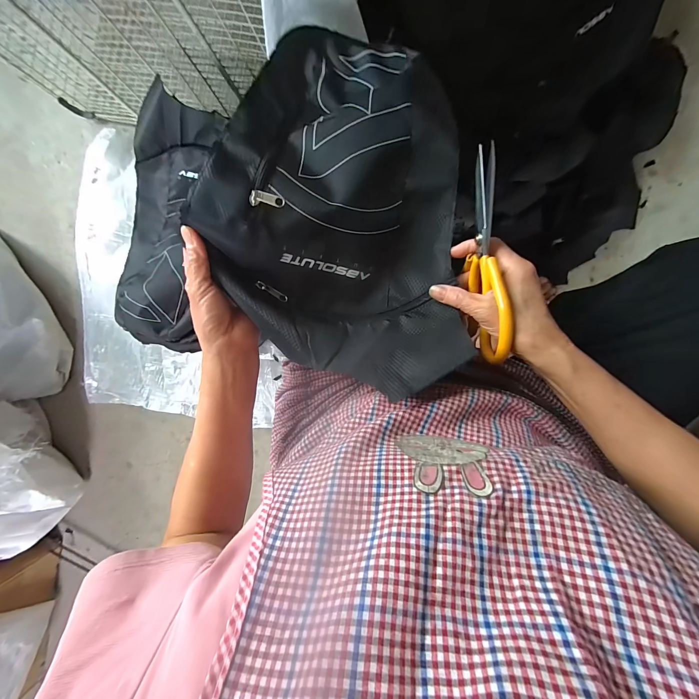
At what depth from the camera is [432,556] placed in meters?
0.156

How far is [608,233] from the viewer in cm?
67.0

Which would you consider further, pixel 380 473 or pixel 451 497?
pixel 380 473

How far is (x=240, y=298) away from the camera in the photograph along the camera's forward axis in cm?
29.6

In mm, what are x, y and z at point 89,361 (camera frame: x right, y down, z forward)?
(-726, 33, 860)

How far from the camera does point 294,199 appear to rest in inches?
11.28

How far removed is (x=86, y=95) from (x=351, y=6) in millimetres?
818

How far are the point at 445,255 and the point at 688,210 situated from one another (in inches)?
28.37

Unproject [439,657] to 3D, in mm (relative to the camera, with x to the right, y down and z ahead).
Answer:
(38, 131, 131)

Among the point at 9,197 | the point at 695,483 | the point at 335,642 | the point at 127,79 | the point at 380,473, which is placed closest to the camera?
the point at 335,642

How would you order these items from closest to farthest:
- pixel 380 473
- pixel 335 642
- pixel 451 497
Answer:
pixel 335 642
pixel 451 497
pixel 380 473

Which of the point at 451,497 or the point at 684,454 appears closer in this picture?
the point at 451,497

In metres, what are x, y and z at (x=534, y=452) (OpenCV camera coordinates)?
(0.129, 0.072, 0.215)

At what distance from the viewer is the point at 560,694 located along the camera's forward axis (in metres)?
0.114

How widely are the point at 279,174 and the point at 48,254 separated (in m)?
1.042

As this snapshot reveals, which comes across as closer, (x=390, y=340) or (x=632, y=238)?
(x=390, y=340)

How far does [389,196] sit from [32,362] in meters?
1.036

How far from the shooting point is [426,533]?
16.2 cm

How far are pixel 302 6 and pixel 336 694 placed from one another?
644mm

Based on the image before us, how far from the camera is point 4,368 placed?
2.602 ft

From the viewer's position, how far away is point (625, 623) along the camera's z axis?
0.444 feet

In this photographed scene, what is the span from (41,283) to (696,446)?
1.396m

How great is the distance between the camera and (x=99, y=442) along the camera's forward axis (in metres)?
0.909
